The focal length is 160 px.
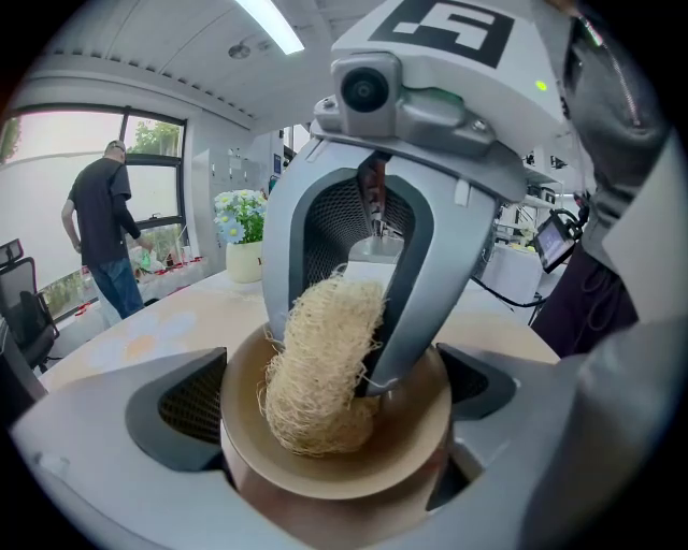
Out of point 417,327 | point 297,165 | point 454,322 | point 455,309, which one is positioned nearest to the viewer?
point 417,327

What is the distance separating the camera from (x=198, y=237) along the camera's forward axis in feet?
5.686

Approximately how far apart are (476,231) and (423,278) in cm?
3.8

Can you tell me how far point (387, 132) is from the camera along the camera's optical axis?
6.9cm

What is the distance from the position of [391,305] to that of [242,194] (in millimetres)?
283

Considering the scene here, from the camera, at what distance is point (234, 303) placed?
0.220m

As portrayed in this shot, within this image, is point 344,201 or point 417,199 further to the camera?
point 344,201

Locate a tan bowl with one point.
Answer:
(415, 452)

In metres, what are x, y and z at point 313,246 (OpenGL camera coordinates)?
(-0.015, 0.015, -0.096)

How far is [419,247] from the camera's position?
0.071 meters

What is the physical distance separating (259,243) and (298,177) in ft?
0.802

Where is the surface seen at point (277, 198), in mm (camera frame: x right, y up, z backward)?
(-38, 46, -92)

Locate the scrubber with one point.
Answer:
(323, 371)

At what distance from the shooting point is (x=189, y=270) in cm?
155.0

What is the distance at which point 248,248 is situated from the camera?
284mm

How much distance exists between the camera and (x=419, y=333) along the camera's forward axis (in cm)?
6.9

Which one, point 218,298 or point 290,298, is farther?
point 218,298

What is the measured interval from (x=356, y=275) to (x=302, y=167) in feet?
0.849

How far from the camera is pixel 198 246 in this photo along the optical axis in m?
1.779
